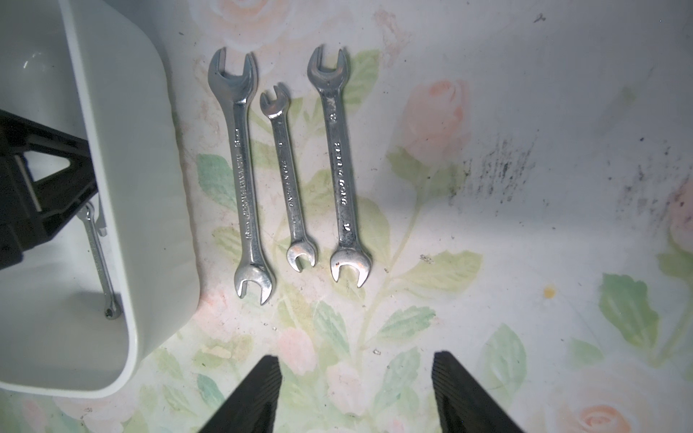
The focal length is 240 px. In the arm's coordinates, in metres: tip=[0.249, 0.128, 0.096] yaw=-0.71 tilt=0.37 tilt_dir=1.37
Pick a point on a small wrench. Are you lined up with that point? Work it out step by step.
Small wrench: at (275, 109)
Going straight down, the gripper lands at: (370, 278)
Error right in the picture ≈ -0.068 m
Error up in the picture ≈ 0.112 m
Picture right, in the arm's axes = (cos(yaw), sin(yaw)) = (cos(-0.71), sin(-0.71)) = (0.758, -0.652)
Picture up, in the arm's axes = (-sin(yaw), cos(yaw)) = (0.652, 0.758)
Move = error right × picture right + error up × picture up = -0.068 × (0.758, -0.652) + 0.112 × (0.652, 0.758) = (0.021, 0.129) m
Target = tip + move = (0.249, 0.128) + (0.021, 0.129) = (0.270, 0.257) m
Distance to move = √(0.021² + 0.129²) = 0.131 m
Lined up (within 0.02 m)? 0.131 ≥ 0.02, so no
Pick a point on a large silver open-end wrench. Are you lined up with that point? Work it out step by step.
Large silver open-end wrench: at (328, 82)
Going straight down, the gripper lands at: (370, 278)
Error right in the picture ≈ -0.031 m
Error up in the picture ≈ 0.126 m
Picture right, in the arm's axes = (cos(yaw), sin(yaw)) = (cos(-0.71), sin(-0.71)) = (0.758, -0.652)
Picture up, in the arm's axes = (-sin(yaw), cos(yaw)) = (0.652, 0.758)
Move = error right × picture right + error up × picture up = -0.031 × (0.758, -0.652) + 0.126 × (0.652, 0.758) = (0.059, 0.116) m
Target = tip + move = (0.249, 0.128) + (0.059, 0.116) = (0.308, 0.244) m
Distance to move = √(0.059² + 0.116²) = 0.130 m
Lined up (within 0.02 m)? 0.130 ≥ 0.02, so no
